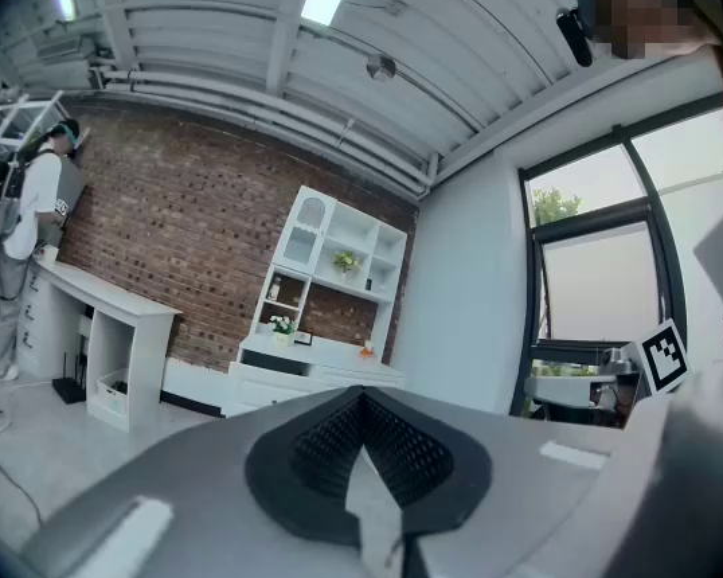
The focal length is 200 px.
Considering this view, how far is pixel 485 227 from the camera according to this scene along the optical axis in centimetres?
142.0

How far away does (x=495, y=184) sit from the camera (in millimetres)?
1408

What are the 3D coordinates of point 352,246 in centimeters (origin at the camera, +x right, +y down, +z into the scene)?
(-6.9, -33.6, 158.2)

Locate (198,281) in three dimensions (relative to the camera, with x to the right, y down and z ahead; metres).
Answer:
(-1.266, -0.056, 1.330)

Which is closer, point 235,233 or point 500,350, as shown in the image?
point 500,350

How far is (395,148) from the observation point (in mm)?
1985

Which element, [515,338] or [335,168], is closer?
[515,338]

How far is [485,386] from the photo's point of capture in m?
1.08

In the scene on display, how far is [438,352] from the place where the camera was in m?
1.50

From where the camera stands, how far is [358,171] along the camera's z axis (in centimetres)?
200.5

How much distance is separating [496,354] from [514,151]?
1.66m

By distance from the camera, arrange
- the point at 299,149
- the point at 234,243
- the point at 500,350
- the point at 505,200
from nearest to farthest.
1. the point at 500,350
2. the point at 505,200
3. the point at 234,243
4. the point at 299,149

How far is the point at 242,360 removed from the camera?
38.67 inches

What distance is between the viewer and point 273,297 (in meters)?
1.42

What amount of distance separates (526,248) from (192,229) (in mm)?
2587

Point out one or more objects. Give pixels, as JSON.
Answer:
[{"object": "desk", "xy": [299, 370]}]

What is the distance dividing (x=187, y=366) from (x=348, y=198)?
2.07m

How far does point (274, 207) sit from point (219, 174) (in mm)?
598
